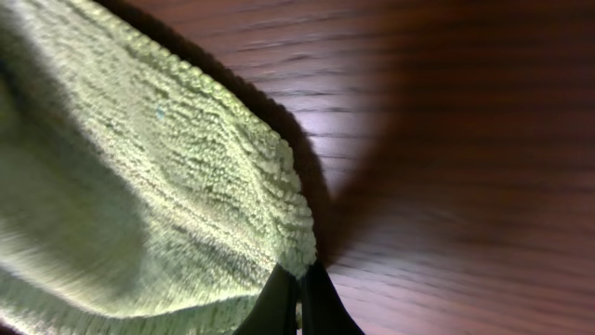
The distance from the camera to point <91, 203> is 12.6 centimeters.
The offset in depth of point <258, 255> relative to point <325, 162> is 2.6 centimeters.
Measured point to point, point <91, 203> and point <325, 162> are 10.8 centimeters apart.
Of point <386, 268> and point <37, 122>, nearest the camera position is point <386, 268>.
The z-distance from the camera to point <42, 164> is 12.3 centimeters.
The camera sees point <82, 147> at a depth of 11.3 centimeters.
The segment joining point <82, 147> and point <37, 122> has a length of 2.3 centimeters.
